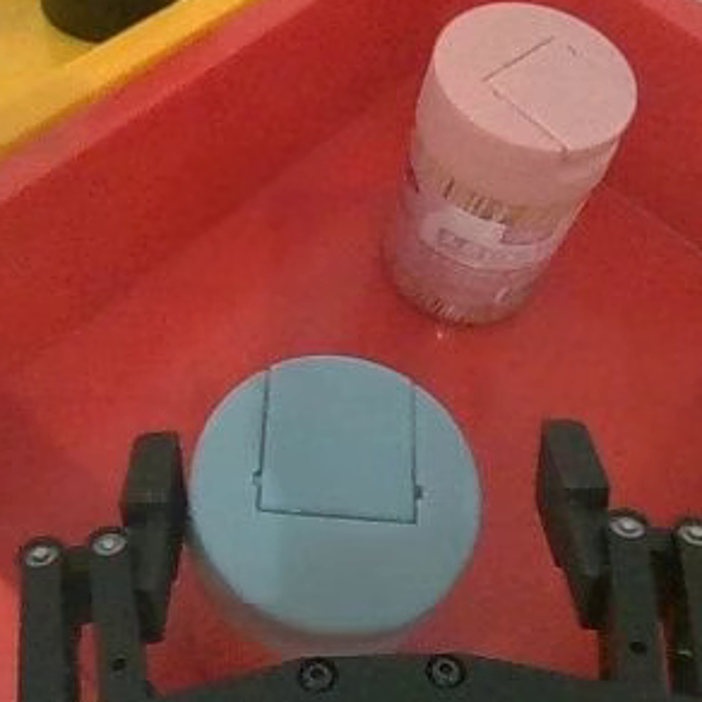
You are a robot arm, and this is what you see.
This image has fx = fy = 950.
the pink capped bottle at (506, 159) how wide 5 centimetres.
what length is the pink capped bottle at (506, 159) 9 centimetres.
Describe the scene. Two round containers with flip-top lids, one blue-grey and one pink, stand on a red surface with raised red sides. A black gripper is open around the blue-grey one. Part of something yellow shows in the top left corner.
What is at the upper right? A container with a pink flip-top lid
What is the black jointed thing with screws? A robot gripper
